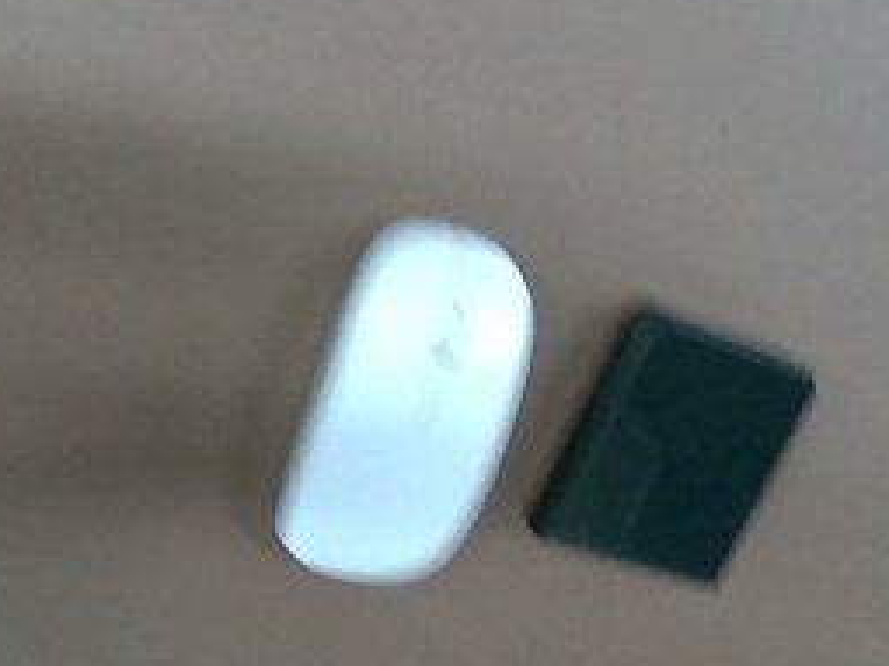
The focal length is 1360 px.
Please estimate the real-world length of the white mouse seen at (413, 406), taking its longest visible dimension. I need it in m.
Somewhere around 0.118 m.

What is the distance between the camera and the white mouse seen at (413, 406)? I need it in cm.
It's 41.3 cm away.

